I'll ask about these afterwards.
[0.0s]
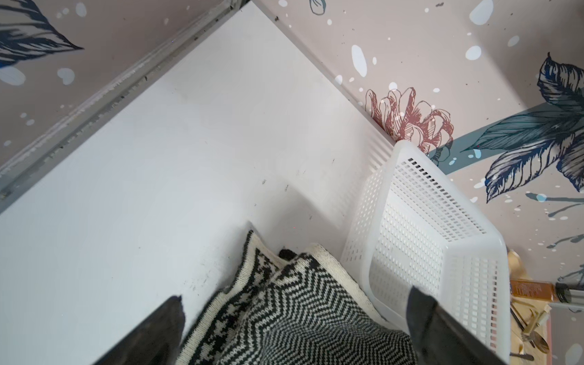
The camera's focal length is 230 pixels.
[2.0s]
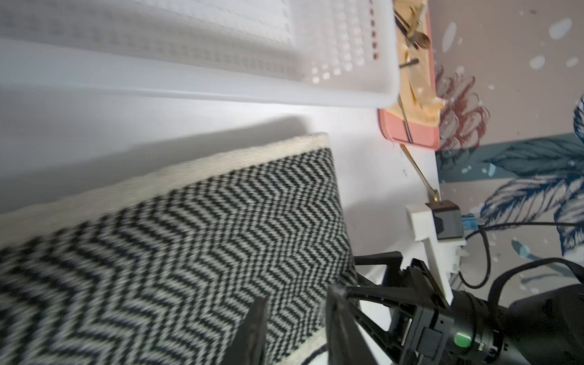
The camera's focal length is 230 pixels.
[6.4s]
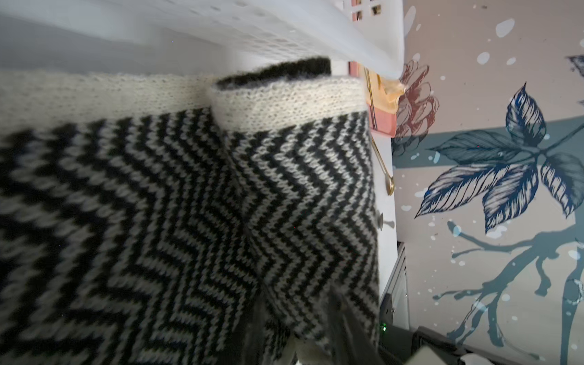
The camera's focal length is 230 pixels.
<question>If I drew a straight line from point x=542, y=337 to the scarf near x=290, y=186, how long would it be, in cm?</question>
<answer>85.7 centimetres</answer>
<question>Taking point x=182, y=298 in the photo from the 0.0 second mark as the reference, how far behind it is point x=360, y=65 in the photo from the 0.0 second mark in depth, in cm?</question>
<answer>19.8 centimetres</answer>
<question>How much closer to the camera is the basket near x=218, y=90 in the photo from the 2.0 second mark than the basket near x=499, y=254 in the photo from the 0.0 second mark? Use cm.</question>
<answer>35.8 centimetres</answer>
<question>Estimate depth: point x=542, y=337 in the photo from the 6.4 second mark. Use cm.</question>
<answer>56.6 centimetres</answer>
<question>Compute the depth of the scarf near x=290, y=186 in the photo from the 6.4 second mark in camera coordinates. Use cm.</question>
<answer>9.0 centimetres</answer>
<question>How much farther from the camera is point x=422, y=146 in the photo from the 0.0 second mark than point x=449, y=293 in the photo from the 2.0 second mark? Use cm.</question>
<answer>34.3 centimetres</answer>
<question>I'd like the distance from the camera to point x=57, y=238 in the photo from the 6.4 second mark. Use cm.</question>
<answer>7.2 centimetres</answer>
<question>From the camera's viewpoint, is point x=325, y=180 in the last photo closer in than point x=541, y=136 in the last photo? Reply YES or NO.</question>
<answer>YES</answer>
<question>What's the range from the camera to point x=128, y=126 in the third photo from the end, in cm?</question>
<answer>29.8 centimetres</answer>
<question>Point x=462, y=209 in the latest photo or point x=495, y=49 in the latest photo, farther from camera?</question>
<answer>point x=462, y=209 in the latest photo</answer>
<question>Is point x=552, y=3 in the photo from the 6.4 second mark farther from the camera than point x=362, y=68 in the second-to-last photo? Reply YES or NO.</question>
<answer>YES</answer>
